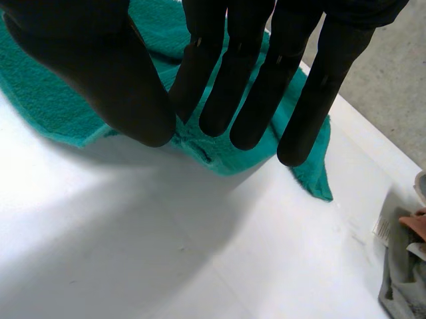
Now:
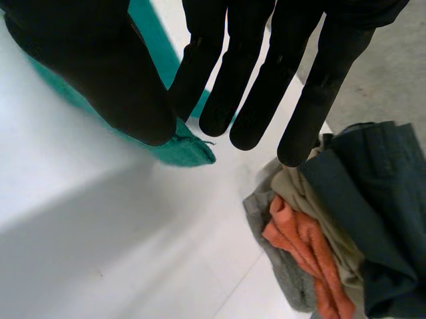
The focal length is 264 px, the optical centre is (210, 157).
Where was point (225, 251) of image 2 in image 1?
out of view
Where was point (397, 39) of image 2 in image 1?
out of view
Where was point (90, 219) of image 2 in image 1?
out of view
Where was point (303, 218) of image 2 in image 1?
out of view
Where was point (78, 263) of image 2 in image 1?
out of view
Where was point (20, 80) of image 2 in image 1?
out of view
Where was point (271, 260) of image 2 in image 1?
out of view
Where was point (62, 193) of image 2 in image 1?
out of view
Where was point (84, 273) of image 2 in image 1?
out of view
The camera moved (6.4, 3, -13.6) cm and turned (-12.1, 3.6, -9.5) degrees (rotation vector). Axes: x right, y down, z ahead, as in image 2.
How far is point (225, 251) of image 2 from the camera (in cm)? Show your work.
Match in image 1: out of view, so can't triangulate
Depth ≈ 34.1 cm
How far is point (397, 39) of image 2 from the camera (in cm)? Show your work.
Match in image 1: out of view, so can't triangulate
Depth ≈ 54.7 cm
